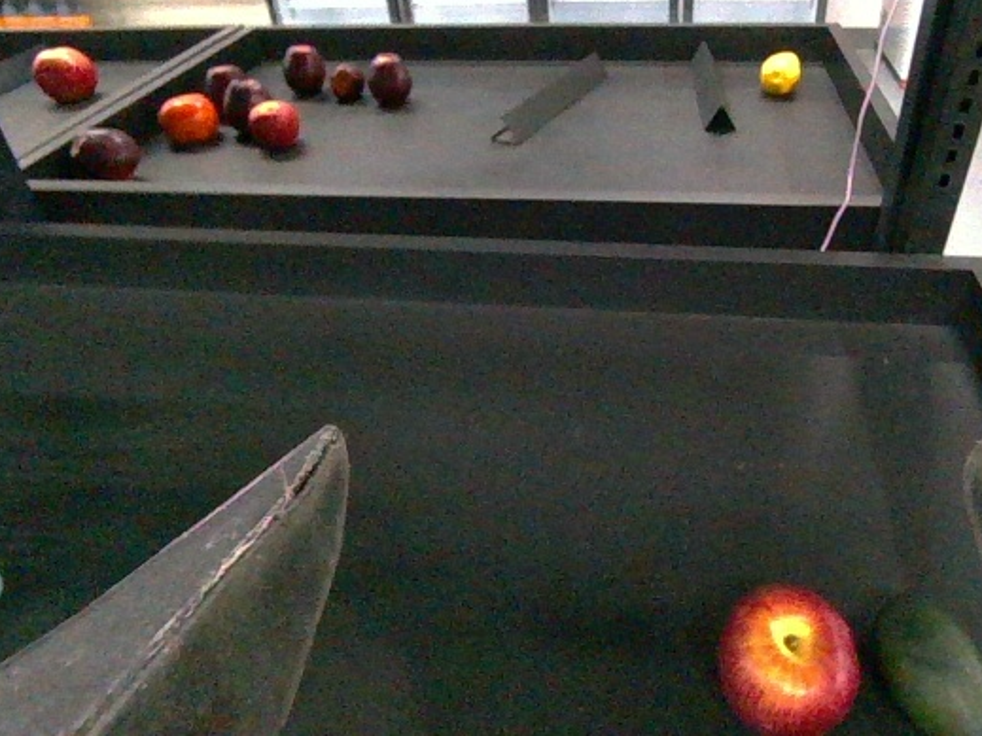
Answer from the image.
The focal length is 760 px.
**Question:** What left/right and up/down correction puts the apple @ (788,657) dead ahead of the jaws? Tell me briefly.
**Answer:** Adjust 4.0 in to the right and 12.6 in down.

**Question:** How far is it, along the gripper's heading, from the fingertips to the apple @ (788,657)? Tell me briefly.
**Answer:** Something like 7.4 in.

